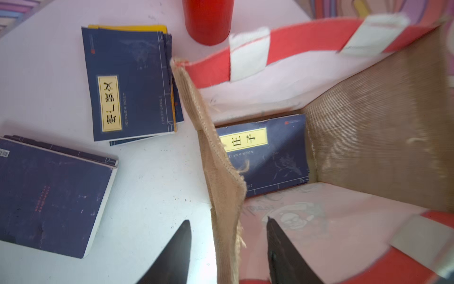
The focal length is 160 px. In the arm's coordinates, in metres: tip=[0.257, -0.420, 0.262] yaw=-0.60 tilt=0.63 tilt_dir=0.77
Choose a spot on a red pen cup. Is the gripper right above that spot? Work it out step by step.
Red pen cup: at (207, 14)
Where the gripper would land: (211, 183)
Error right in the image ≈ -0.014 m
Error up in the image ≈ 0.296 m
Image right, in the arm's axes = (cos(yaw), sin(yaw)) = (cos(-0.60), sin(-0.60)) = (0.825, -0.565)
Image up, in the arm's axes = (-sin(yaw), cos(yaw)) = (0.565, 0.825)
Move = error right * image right + error up * image up = -0.014 * (0.825, -0.565) + 0.296 * (0.565, 0.825) = (0.156, 0.252) m
Target = tip + move = (0.257, -0.420) + (0.156, 0.252) = (0.413, -0.168) m
Length of the move = sqrt(0.156^2 + 0.252^2) = 0.296 m
Lined up (within 0.02 m)? 0.296 >= 0.02, so no
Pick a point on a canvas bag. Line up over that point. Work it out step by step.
Canvas bag: at (380, 137)
Where the gripper would land: (211, 183)
Error right in the image ≈ 0.216 m
Error up in the image ≈ 0.069 m
Image right, in the arm's axes = (cos(yaw), sin(yaw)) = (cos(-0.60), sin(-0.60)) = (0.825, -0.565)
Image up, in the arm's axes = (-sin(yaw), cos(yaw)) = (0.565, 0.825)
Move = error right * image right + error up * image up = 0.216 * (0.825, -0.565) + 0.069 * (0.565, 0.825) = (0.217, -0.065) m
Target = tip + move = (0.257, -0.420) + (0.217, -0.065) = (0.474, -0.485) m
Length of the move = sqrt(0.217^2 + (-0.065)^2) = 0.227 m
Lined up before the move (within 0.02 m)? 0.227 >= 0.02, so no
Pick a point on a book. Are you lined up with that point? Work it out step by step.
Book: at (264, 146)
Where the gripper would land: (211, 183)
Error right in the image ≈ 0.103 m
Error up in the image ≈ 0.071 m
Image right, in the arm's axes = (cos(yaw), sin(yaw)) = (cos(-0.60), sin(-0.60)) = (0.825, -0.565)
Image up, in the arm's axes = (-sin(yaw), cos(yaw)) = (0.565, 0.825)
Move = error right * image right + error up * image up = 0.103 * (0.825, -0.565) + 0.071 * (0.565, 0.825) = (0.125, 0.000) m
Target = tip + move = (0.257, -0.420) + (0.125, 0.000) = (0.382, -0.420) m
Length of the move = sqrt(0.125^2 + 0.000^2) = 0.125 m
Lined up (within 0.02 m)? 0.125 >= 0.02, so no
